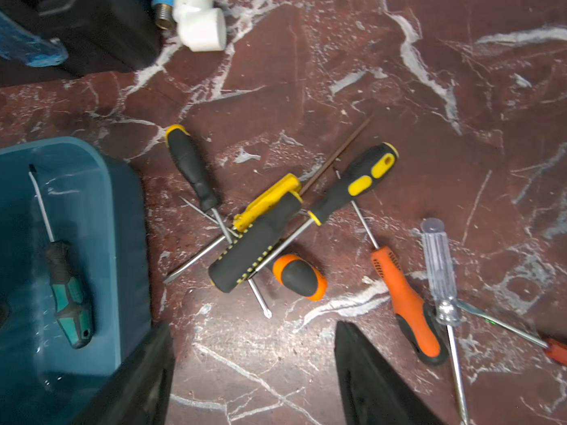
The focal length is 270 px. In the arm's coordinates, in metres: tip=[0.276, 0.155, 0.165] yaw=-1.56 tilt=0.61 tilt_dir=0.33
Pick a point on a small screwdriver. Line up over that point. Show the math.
Small screwdriver: at (73, 301)
Where the gripper would land: (287, 267)
Error right in the image ≈ -0.205 m
Error up in the image ≈ -0.041 m
Image right, in the arm's axes = (cos(yaw), sin(yaw)) = (cos(-1.56), sin(-1.56)) = (0.011, -1.000)
Image up, in the arm's axes = (-sin(yaw), cos(yaw)) = (1.000, 0.011)
Move = error right · image right + error up · image up = -0.205 · (0.011, -1.000) + (-0.041) · (1.000, 0.011) = (-0.043, 0.205) m
Target = tip + move = (0.276, 0.155) + (-0.043, 0.205) = (0.233, 0.360) m
Length of the move = √((-0.043)² + 0.205²) = 0.209 m
Lined up before moving (within 0.02 m)? 0.209 ≥ 0.02, so no
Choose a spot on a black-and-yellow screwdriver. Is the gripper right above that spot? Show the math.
Black-and-yellow screwdriver: at (251, 252)
Where the gripper would land: (287, 267)
Error right in the image ≈ -0.026 m
Error up in the image ≈ 0.012 m
Image right, in the arm's axes = (cos(yaw), sin(yaw)) = (cos(-1.56), sin(-1.56)) = (0.011, -1.000)
Image up, in the arm's axes = (-sin(yaw), cos(yaw)) = (1.000, 0.011)
Move = error right · image right + error up · image up = -0.026 · (0.011, -1.000) + 0.012 · (1.000, 0.011) = (0.012, 0.026) m
Target = tip + move = (0.276, 0.155) + (0.012, 0.026) = (0.288, 0.181) m
Length of the move = √(0.012² + 0.026²) = 0.029 m
Lined up (within 0.02 m)? 0.029 ≥ 0.02, so no
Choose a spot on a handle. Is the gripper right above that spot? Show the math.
Handle: at (186, 156)
Where the gripper would land: (287, 267)
Error right in the image ≈ -0.092 m
Error up in the image ≈ 0.089 m
Image right, in the arm's axes = (cos(yaw), sin(yaw)) = (cos(-1.56), sin(-1.56)) = (0.011, -1.000)
Image up, in the arm's axes = (-sin(yaw), cos(yaw)) = (1.000, 0.011)
Move = error right · image right + error up · image up = -0.092 · (0.011, -1.000) + 0.089 · (1.000, 0.011) = (0.088, 0.093) m
Target = tip + move = (0.276, 0.155) + (0.088, 0.093) = (0.364, 0.248) m
Length of the move = √(0.088² + 0.093²) = 0.128 m
Lined up (within 0.02 m)? 0.128 ≥ 0.02, so no
